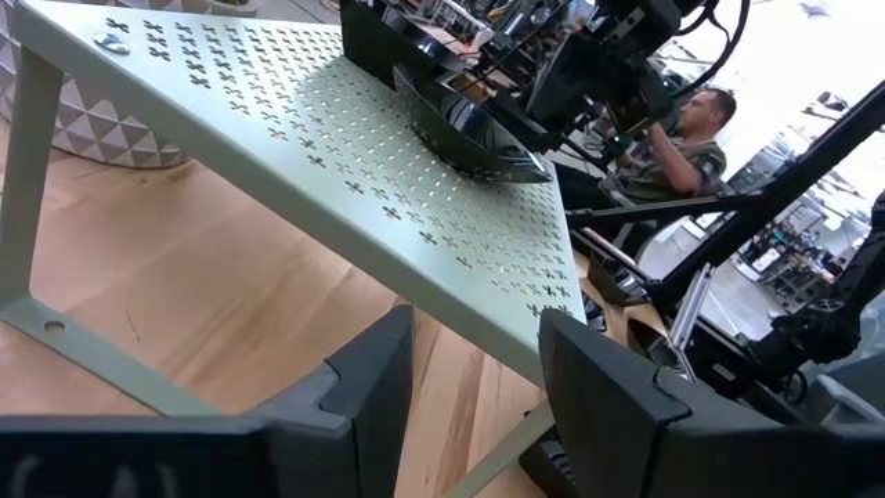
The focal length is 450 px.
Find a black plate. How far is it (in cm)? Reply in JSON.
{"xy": [499, 159], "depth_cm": 22.4}
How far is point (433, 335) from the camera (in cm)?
36.4
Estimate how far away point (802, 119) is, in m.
3.908
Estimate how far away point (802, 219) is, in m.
3.492
